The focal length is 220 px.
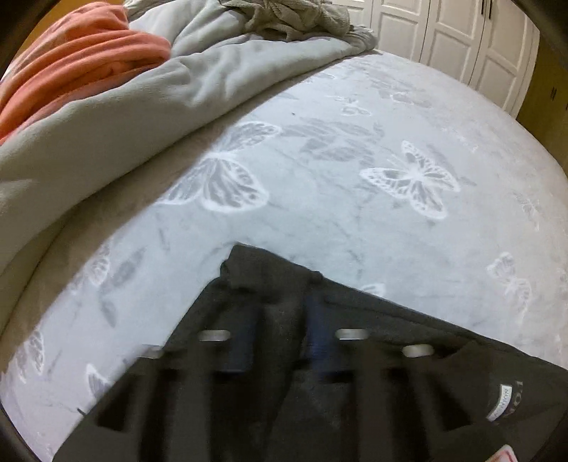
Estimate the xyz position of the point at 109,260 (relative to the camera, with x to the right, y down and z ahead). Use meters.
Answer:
(-0.142, 0.018, 0.135)

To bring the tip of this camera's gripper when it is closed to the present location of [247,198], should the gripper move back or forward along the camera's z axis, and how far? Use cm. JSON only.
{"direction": "forward", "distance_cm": 3.4}

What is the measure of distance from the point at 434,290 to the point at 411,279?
0.020 meters

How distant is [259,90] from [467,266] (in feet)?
1.037

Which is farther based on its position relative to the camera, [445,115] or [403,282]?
[445,115]

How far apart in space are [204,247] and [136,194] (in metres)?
0.106

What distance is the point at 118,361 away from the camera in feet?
0.309

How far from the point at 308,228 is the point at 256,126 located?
0.490ft

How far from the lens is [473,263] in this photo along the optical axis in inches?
5.05

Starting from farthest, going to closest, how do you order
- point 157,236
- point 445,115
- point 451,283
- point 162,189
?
point 445,115, point 162,189, point 157,236, point 451,283

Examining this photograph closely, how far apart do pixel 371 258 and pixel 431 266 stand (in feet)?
0.157

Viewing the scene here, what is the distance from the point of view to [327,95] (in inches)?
10.93

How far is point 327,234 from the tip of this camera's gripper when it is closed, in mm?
49

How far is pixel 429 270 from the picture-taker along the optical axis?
0.128 m

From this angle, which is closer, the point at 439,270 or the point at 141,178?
the point at 439,270

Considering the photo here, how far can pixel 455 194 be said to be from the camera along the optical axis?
0.169m

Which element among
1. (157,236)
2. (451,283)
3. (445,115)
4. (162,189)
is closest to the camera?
(451,283)

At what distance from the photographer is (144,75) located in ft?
0.437

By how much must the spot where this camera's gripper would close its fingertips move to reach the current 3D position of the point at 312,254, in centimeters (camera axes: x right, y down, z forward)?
(1.7, -2.4, 0.7)

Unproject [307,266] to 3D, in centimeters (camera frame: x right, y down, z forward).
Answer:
(1.4, 1.7, 13.3)

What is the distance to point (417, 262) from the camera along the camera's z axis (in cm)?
13.2

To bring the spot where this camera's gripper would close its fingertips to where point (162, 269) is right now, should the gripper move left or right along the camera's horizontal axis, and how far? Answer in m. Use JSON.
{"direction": "left", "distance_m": 0.084}

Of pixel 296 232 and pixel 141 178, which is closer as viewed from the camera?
pixel 296 232

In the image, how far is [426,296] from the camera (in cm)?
11.8

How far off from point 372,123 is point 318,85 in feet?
0.485

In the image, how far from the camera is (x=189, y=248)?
5.56 inches

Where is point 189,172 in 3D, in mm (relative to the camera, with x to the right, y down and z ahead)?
(-90, -60, 185)
